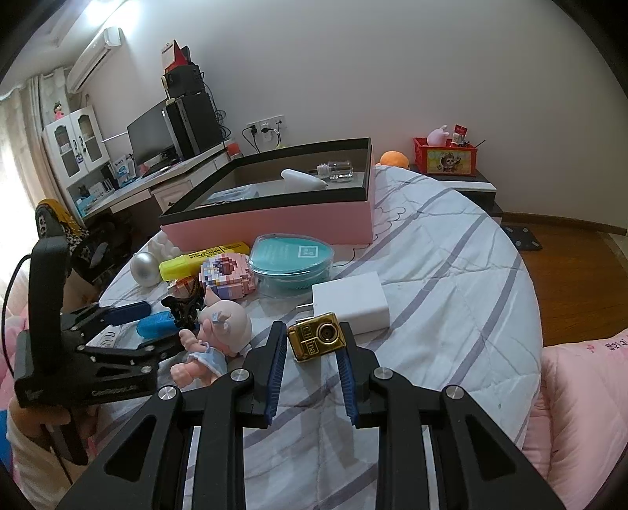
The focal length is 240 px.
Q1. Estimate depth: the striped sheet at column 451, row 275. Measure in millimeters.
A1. 171 millimeters

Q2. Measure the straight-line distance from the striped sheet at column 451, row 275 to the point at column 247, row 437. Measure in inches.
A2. 7.4 inches

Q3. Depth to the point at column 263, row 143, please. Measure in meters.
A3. 1.331 meters

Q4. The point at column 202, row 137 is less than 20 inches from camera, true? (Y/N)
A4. N

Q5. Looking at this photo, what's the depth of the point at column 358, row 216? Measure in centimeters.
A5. 21.6 centimeters

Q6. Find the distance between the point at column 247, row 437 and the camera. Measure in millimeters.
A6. 113 millimeters

